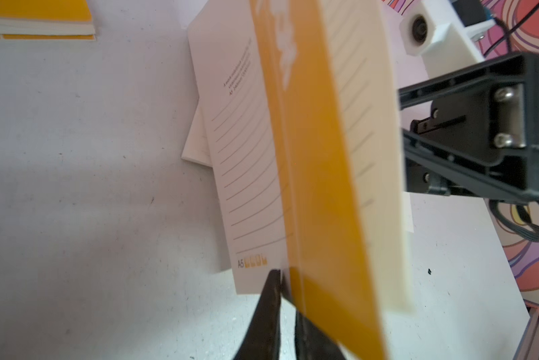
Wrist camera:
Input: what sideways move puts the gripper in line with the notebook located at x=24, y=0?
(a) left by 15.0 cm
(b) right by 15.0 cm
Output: a
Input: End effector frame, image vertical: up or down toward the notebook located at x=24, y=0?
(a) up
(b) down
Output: a
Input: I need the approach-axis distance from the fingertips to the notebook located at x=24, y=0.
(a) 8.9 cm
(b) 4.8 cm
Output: a
